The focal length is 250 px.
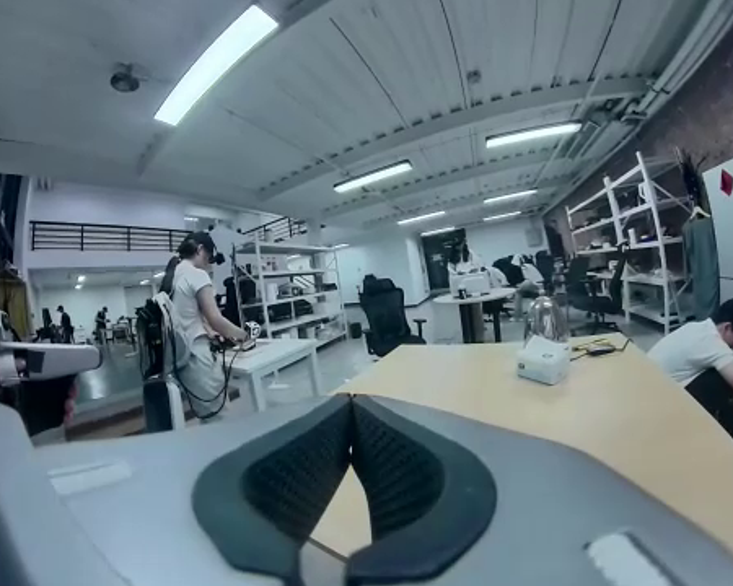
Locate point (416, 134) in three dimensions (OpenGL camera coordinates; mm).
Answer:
(609, 1871, -2549)

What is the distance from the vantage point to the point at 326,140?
2644 millimetres

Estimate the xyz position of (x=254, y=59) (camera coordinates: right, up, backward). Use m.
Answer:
(-0.823, 1.737, -1.263)

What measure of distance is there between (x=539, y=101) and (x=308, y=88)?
243.0 cm

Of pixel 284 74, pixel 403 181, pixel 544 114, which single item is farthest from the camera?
pixel 403 181

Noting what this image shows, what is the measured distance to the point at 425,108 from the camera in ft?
7.317

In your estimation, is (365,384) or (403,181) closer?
(365,384)

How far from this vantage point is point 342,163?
301.1 centimetres

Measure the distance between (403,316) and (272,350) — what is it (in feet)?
5.311

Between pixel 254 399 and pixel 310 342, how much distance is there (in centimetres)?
53.7

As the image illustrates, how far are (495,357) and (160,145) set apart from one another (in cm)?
314.9

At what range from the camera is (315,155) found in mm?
2878

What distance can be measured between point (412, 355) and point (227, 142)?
2.868 m

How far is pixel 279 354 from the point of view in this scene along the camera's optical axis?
1407mm

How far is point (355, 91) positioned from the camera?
73.79 inches

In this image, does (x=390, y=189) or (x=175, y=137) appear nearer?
(x=175, y=137)

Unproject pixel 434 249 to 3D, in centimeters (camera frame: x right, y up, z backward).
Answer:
(151.8, 95.5, -534.9)

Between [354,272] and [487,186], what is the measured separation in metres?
3.446

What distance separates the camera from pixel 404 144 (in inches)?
103.73

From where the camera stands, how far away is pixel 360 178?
315.6 cm

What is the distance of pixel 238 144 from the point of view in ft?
7.572

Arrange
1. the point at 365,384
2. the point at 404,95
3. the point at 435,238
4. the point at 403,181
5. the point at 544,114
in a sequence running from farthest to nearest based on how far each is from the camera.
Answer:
the point at 435,238 → the point at 403,181 → the point at 544,114 → the point at 404,95 → the point at 365,384

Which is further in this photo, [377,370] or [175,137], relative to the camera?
[175,137]
